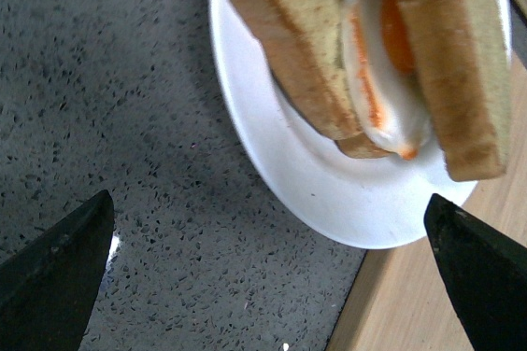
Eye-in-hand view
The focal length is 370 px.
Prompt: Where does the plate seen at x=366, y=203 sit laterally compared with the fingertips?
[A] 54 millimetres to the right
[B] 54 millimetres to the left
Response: A

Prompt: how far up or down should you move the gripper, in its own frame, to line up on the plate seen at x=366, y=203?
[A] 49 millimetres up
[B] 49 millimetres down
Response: B

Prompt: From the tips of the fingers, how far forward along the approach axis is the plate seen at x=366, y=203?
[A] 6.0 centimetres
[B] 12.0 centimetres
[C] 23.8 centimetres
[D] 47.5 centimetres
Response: A

